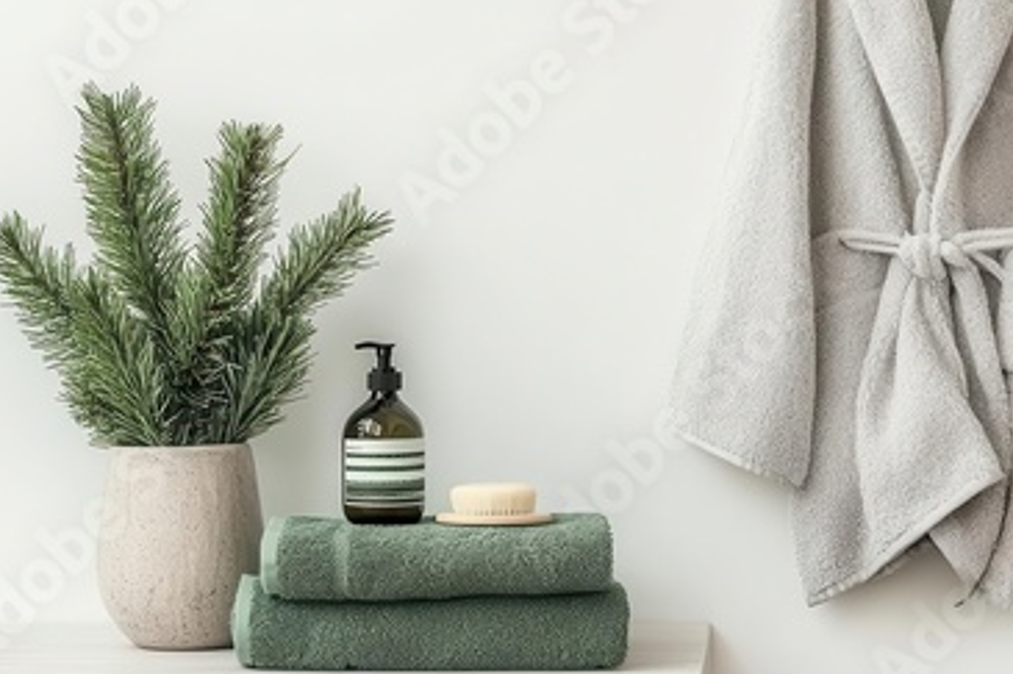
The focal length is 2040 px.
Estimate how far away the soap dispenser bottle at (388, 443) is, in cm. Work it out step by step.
Edges: (384, 343), (382, 523)
True span ≈ 14.7 cm
Span in the image = √((384 − 382)² + (523 − 343)²) = 180 px
Depth = focal length × true span / span in the image = 2040 × 14.7 / 180 = 166.6 cm
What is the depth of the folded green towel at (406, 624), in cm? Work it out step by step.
Edges: (232, 622), (629, 622)
True span ≈ 30.2 cm
Span in the image = 629 − 232 = 397 px
Depth = focal length × true span / span in the image = 2040 × 30.2 / 397 = 155.2 cm
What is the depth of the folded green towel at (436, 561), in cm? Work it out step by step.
Edges: (260, 561), (614, 555)
True span ≈ 26.7 cm
Span in the image = √((614 − 260)² + (561 − 555)²) = 354 px
Depth = focal length × true span / span in the image = 2040 × 26.7 / 354 = 153.9 cm
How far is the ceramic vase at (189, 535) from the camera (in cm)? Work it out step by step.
Edges: (179, 447), (179, 650)
True span ≈ 16.4 cm
Span in the image = 650 − 447 = 203 px
Depth = focal length × true span / span in the image = 2040 × 16.4 / 203 = 164.8 cm
